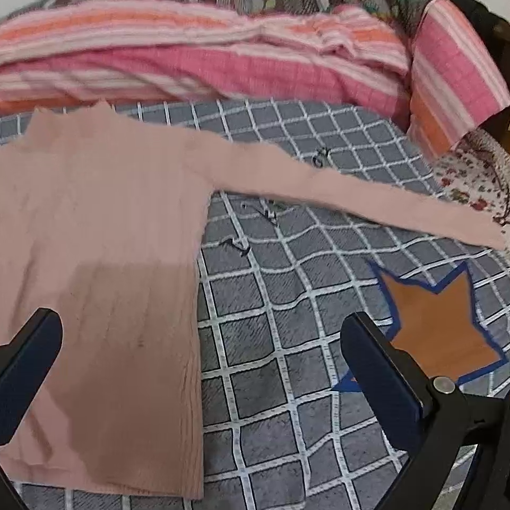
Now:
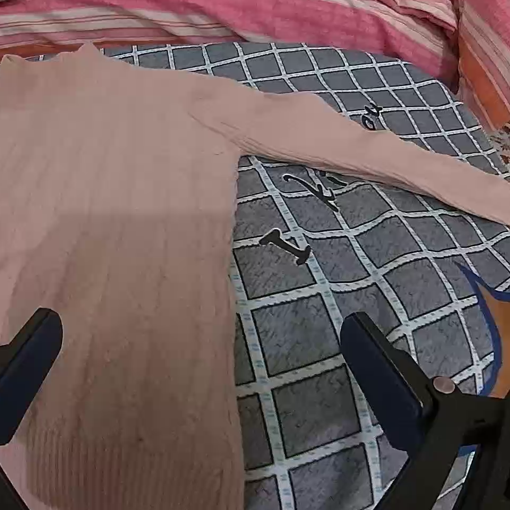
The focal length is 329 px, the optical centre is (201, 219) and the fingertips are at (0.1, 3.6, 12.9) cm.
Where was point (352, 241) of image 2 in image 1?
[283, 244]
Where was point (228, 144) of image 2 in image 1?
[206, 183]
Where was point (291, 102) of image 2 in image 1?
[256, 150]
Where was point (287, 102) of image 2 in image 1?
[253, 150]
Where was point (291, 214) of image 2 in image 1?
[241, 228]
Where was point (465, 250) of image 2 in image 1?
[375, 250]
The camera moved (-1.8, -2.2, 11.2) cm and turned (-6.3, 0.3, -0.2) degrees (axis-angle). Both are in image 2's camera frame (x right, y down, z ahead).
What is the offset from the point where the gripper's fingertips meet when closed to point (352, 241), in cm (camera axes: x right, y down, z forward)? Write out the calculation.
In image 1: (283, 244)
Lens distortion: too large to triangulate
Depth by eye ≈ 18.3 cm
Right of the camera ≈ 9.1 cm
Down from the camera ≈ 1.3 cm
From the fingertips = (right, down, depth) - fingertips = (9.1, 1.3, 18.3) - (0.1, 3.6, 12.9) = (9.0, -2.3, 5.4) cm
If I closed now, would that point be between the fingertips? no
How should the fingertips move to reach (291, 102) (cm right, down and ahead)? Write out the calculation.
In image 1: (256, 150)
Lens distortion: too large to triangulate
Depth by eye ≈ 29.2 cm
Right of the camera ≈ 8.6 cm
Down from the camera ≈ -11.3 cm
From the fingertips = (right, down, depth) - fingertips = (8.6, -11.3, 29.2) - (0.1, 3.6, 12.9) = (8.5, -14.9, 16.3) cm
If I closed now, would that point be between the fingertips? no
